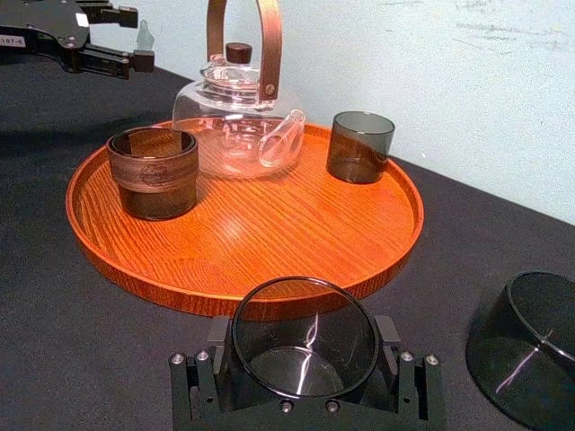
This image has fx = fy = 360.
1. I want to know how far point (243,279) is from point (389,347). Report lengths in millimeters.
123 mm
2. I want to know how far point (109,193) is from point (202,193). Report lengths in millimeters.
85 mm
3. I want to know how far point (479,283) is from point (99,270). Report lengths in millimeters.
285 mm
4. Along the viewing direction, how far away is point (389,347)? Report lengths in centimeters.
15.9 cm
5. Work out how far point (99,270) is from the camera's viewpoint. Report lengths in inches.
9.8 in
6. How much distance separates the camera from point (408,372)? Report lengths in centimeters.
14.6 cm
